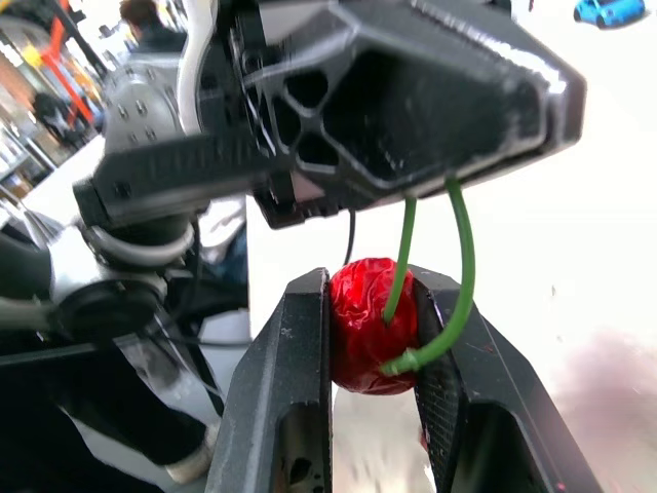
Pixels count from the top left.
Q: From the camera, how far is the surface at <310, 162> (inches)? Format: JSON
A: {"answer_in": 2.9}
Q: How far apart are the surface at <548, 270> and the cherry at <365, 324> in real space, point to point (inches)? Format: JSON
A: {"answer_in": 8.8}
Q: What's the depth of the surface at <191, 22> in this frame (inches)? Format: JSON
A: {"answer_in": 4.3}
